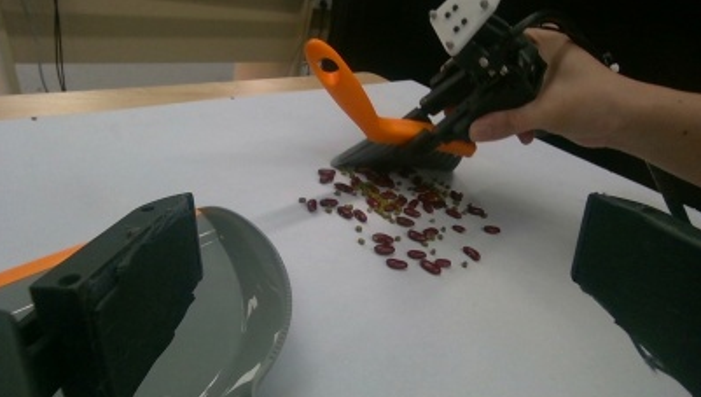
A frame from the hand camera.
(1) depth of the point at column 588, row 327
Answer in millimetres. Return JSON.
Solution: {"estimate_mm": 269}
(2) Estimate how far from the lens the point at column 576, row 201 is. Answer in millimetres. Return JSON.
Solution: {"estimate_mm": 447}
(3) For this image, determine the depth of the point at column 649, row 368. Answer in millimetres. Return JSON.
Solution: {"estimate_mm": 249}
(4) How much distance separates the camera from the point at column 430, row 348, in millimetres? Return JSON.
Solution: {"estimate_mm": 222}
